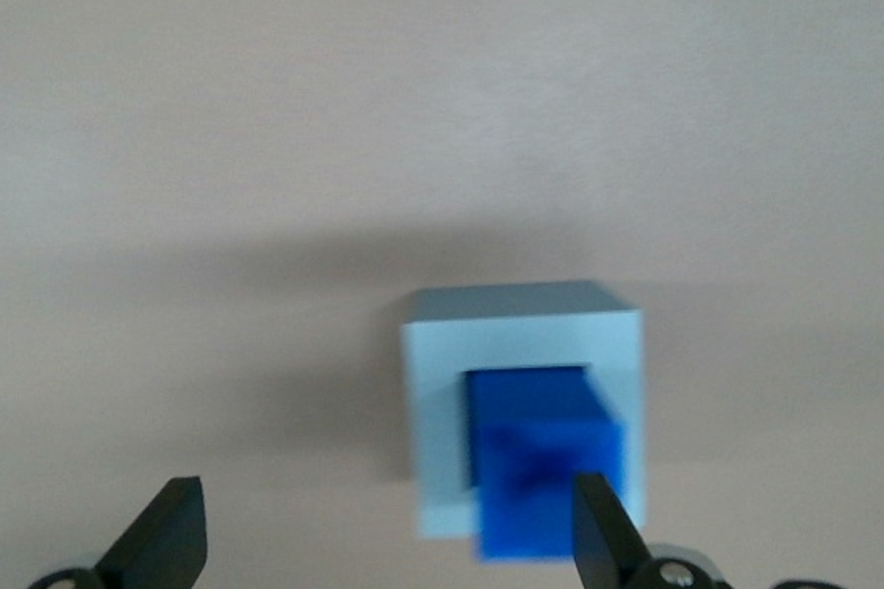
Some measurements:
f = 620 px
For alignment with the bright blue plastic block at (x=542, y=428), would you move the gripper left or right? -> Right
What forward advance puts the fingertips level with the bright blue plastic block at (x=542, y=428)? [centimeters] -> 3.3 cm
